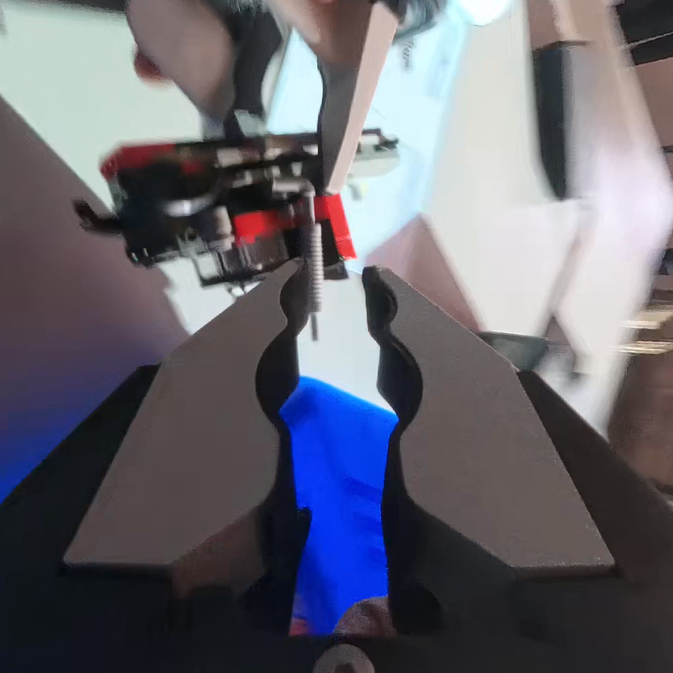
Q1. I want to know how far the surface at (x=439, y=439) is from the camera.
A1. About 3 inches from the camera.

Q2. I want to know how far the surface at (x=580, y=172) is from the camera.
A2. About 17 inches from the camera.

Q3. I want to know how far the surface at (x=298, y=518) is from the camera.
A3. About 12 inches from the camera.

